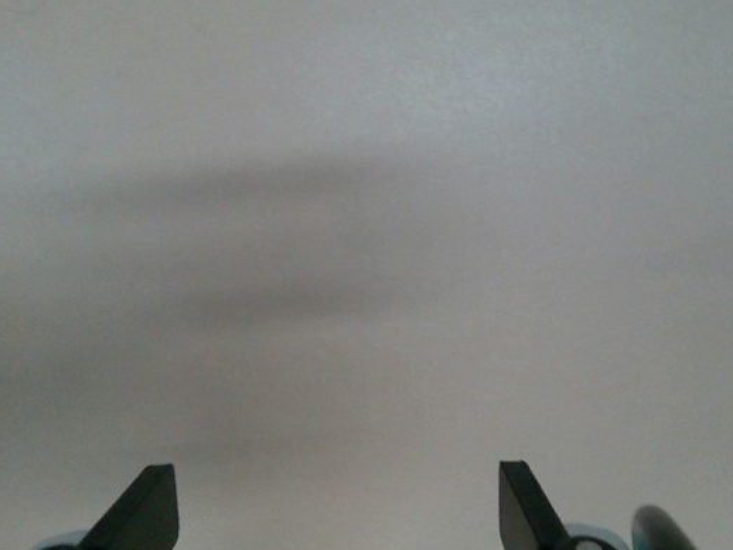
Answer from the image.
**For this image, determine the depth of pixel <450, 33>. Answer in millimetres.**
427 millimetres from the camera.

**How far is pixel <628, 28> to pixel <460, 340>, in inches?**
Roughly 11.4 inches in a straight line.

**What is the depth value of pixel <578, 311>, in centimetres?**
Roughly 48.8 centimetres.

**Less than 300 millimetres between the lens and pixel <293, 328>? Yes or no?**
No

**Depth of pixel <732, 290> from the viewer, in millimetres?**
It's roughly 480 millimetres from the lens.

